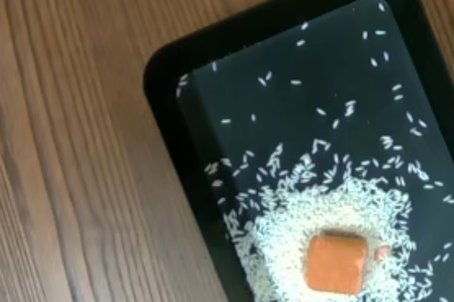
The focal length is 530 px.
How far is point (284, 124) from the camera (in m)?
0.380
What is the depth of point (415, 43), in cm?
36.8
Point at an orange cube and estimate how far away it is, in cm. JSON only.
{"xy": [337, 253], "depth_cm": 35.6}
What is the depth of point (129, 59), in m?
0.389
